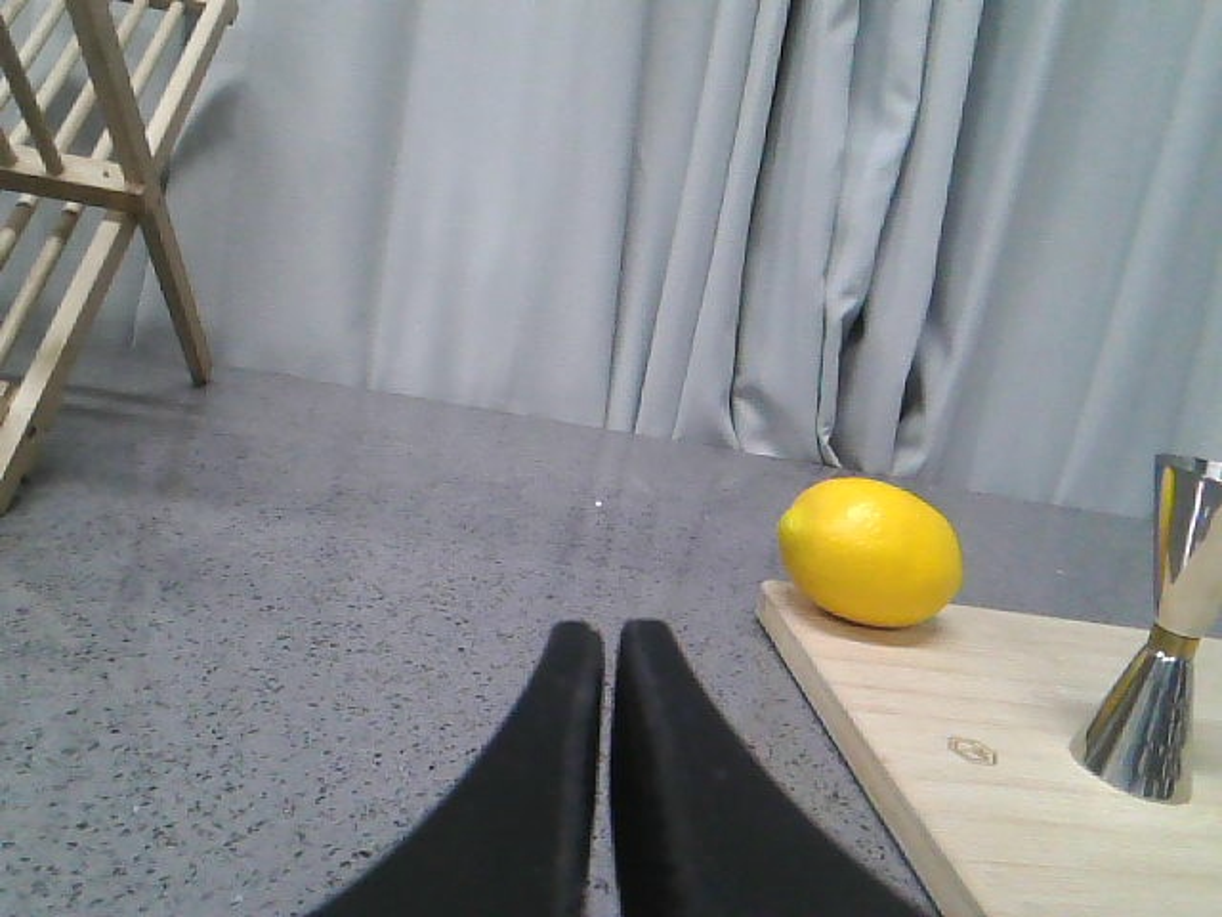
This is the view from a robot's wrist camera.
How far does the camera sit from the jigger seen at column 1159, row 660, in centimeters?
33.6 centimeters
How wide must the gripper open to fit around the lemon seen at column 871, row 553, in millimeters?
85 millimeters
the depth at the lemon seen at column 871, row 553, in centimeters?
39.7 centimeters
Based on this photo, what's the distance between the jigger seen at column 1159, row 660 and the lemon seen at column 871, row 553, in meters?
0.108 meters
